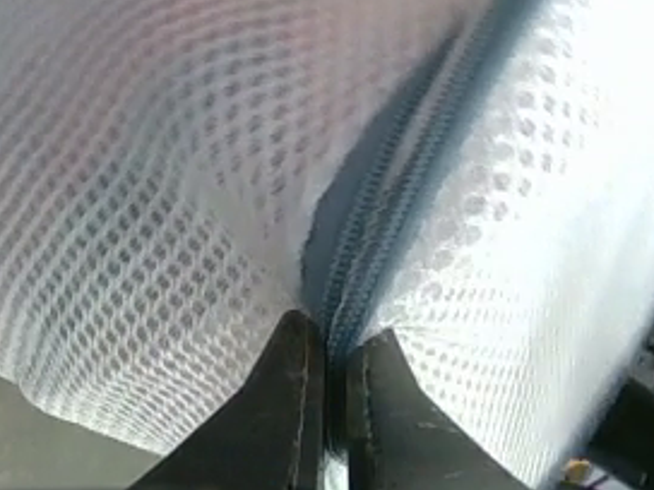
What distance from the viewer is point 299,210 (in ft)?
0.448

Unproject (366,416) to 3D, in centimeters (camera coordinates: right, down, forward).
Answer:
(0.4, 1.8, 9.8)

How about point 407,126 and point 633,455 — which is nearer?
point 407,126

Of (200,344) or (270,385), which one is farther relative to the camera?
(200,344)

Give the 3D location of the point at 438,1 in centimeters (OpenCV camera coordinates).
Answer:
(1.7, -3.7, 14.0)

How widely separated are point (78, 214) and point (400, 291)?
0.203 ft

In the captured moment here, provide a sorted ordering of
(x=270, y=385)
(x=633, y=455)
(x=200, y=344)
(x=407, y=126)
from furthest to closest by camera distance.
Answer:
(x=633, y=455) > (x=200, y=344) > (x=407, y=126) > (x=270, y=385)

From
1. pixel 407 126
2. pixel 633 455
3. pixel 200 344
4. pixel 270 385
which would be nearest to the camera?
pixel 270 385

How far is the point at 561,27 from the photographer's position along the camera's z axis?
143 millimetres

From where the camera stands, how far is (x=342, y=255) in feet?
0.432

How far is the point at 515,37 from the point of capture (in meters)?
0.134

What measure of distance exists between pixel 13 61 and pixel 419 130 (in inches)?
3.39

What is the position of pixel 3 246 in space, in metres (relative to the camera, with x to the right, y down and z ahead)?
(-0.060, 0.000, 0.175)

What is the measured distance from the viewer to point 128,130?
0.156 metres

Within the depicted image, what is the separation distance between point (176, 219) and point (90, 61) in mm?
35

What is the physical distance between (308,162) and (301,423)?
0.164 ft

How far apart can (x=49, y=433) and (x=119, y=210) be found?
0.190 metres

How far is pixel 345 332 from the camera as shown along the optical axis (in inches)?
5.07

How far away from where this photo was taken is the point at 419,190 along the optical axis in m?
0.129

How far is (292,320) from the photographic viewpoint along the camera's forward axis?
13.5cm

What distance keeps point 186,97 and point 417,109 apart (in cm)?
3.9

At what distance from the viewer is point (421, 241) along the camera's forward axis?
135mm
